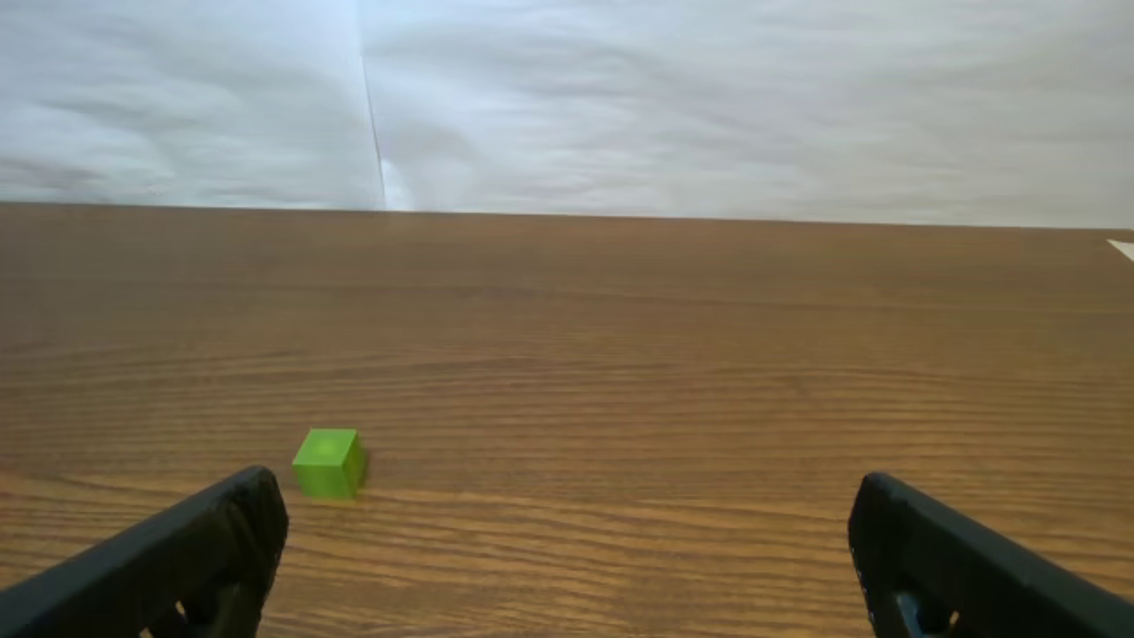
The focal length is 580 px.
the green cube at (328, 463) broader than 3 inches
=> no
